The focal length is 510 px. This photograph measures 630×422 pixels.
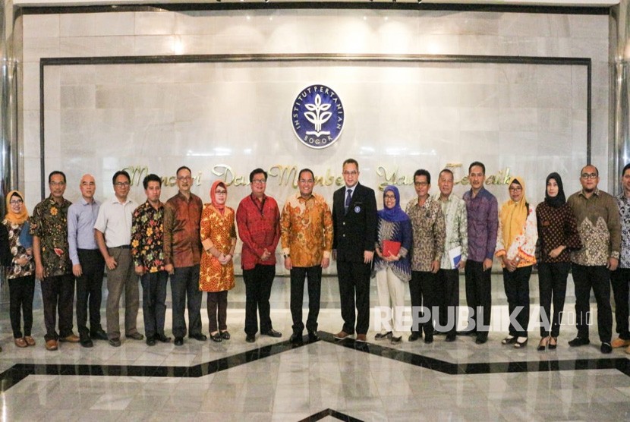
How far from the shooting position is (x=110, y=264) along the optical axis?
4.59 m

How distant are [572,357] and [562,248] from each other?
2.99 ft

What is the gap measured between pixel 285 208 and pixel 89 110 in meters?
3.21

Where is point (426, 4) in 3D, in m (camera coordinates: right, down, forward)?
(1.36, -2.53, 6.28)

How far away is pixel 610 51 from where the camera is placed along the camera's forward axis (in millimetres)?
6340

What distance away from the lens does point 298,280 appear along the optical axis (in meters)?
4.77

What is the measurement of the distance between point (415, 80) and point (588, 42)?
7.22ft

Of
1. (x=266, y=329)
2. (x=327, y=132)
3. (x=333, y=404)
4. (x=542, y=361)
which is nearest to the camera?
(x=333, y=404)

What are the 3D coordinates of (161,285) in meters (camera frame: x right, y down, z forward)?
(-1.40, 0.68, 4.67)

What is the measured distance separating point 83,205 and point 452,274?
3.44 metres

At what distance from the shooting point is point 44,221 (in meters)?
4.60

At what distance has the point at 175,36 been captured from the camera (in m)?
6.28

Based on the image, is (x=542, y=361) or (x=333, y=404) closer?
(x=333, y=404)

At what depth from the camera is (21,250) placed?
4.61 m

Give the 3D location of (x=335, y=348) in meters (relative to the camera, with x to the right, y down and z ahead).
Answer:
(0.18, 1.22, 4.52)

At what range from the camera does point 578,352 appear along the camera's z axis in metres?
4.39

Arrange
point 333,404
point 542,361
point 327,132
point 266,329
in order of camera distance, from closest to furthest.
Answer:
point 333,404
point 542,361
point 266,329
point 327,132

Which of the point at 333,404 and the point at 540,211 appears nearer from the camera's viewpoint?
the point at 333,404

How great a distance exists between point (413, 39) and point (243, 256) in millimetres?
3504

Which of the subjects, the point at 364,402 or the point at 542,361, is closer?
the point at 364,402

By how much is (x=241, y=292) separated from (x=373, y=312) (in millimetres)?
1687

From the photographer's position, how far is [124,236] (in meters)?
4.63

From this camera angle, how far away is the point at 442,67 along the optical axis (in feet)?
20.7
